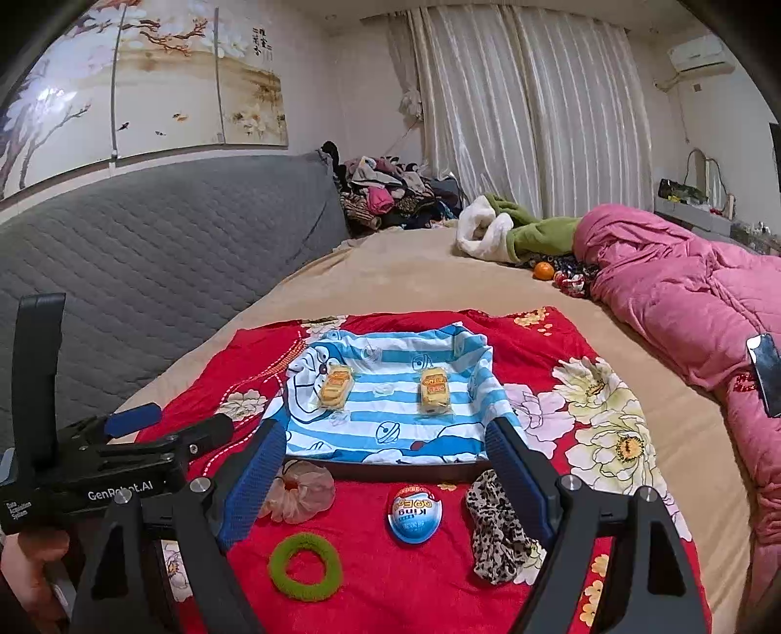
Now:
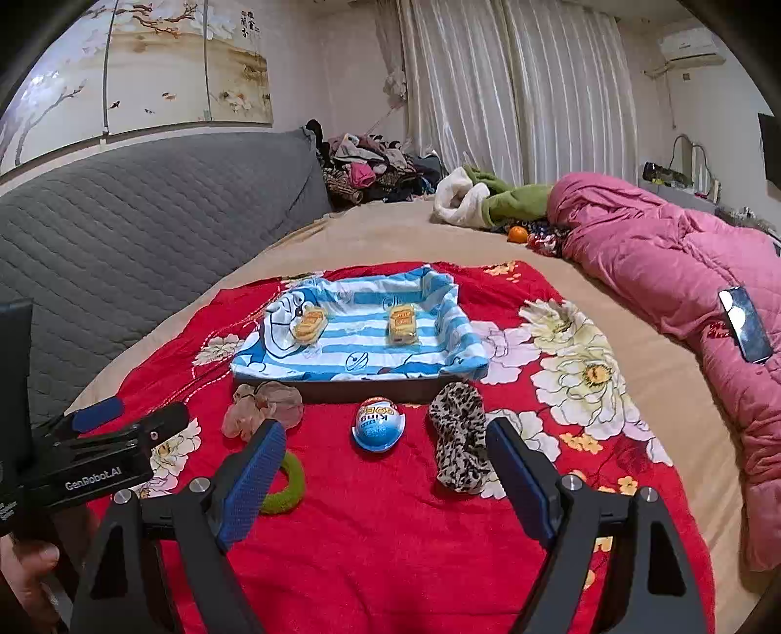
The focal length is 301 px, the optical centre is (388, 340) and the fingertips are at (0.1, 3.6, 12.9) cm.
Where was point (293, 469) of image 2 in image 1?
[329, 557]
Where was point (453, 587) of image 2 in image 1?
out of view
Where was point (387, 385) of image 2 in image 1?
[423, 469]
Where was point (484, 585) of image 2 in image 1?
out of view
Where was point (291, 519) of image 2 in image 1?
[329, 607]
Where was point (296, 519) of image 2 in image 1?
[333, 607]
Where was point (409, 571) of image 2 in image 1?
out of view
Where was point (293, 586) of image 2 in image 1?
out of view
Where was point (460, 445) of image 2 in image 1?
[498, 542]
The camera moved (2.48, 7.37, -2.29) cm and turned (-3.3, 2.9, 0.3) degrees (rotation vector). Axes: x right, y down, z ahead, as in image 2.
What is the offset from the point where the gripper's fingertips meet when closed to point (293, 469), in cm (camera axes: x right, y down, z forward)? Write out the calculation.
In image 1: (329, 557)
Lens distortion: too large to triangulate
Depth by eye ≈ 26.1 cm
Right of the camera ≈ -9.2 cm
Down from the camera ≈ 12.5 cm
Offset = (right, down, depth) − fingertips = (-9.2, 12.5, 26.1) − (0.1, 3.6, 12.9) = (-9.3, 8.9, 13.2) cm
Would the fingertips close on that exact spot? no
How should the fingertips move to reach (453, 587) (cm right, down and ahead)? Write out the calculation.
In image 1: out of view, so can't triangulate
Depth by eye ≈ 16.2 cm
Right of the camera ≈ 4.9 cm
Down from the camera ≈ 18.3 cm
Offset = (right, down, depth) − fingertips = (4.9, 18.3, 16.2) − (0.1, 3.6, 12.9) = (4.8, 14.7, 3.3) cm
Would the fingertips close on that exact spot? no
